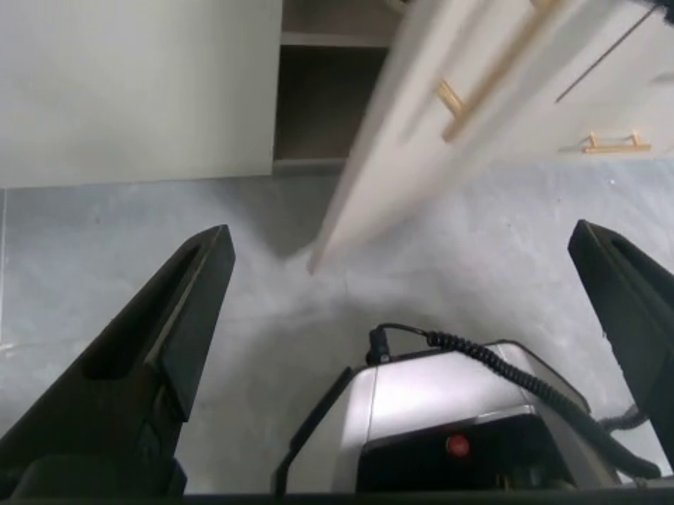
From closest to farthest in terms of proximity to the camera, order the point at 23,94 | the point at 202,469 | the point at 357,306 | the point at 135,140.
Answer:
1. the point at 23,94
2. the point at 135,140
3. the point at 202,469
4. the point at 357,306

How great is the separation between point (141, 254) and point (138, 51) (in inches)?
16.02

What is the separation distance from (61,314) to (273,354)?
1.083 ft

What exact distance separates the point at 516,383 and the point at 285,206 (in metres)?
0.494

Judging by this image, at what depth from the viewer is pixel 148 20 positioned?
41.8 centimetres

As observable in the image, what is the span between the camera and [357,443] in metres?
0.540

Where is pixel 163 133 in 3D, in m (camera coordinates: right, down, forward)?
(-0.220, -0.151, 0.601)

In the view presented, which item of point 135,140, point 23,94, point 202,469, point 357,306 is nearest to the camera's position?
point 23,94

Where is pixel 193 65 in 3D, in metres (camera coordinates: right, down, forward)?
(-0.147, -0.192, 0.483)

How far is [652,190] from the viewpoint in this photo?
1016mm

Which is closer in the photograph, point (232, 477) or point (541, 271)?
point (232, 477)

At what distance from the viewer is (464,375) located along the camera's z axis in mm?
583

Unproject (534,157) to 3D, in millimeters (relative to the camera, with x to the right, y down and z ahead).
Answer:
(376, -180, 850)

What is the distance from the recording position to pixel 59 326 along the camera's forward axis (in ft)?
2.389

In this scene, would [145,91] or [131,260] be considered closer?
[145,91]

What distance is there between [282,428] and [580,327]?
1.996 feet

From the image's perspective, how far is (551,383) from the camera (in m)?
0.598

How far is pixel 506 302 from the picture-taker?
872 mm

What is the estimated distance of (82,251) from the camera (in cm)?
76.8

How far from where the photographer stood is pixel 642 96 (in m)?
0.667

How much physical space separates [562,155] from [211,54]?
67.3 centimetres

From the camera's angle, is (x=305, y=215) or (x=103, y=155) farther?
(x=305, y=215)

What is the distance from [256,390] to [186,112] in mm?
437
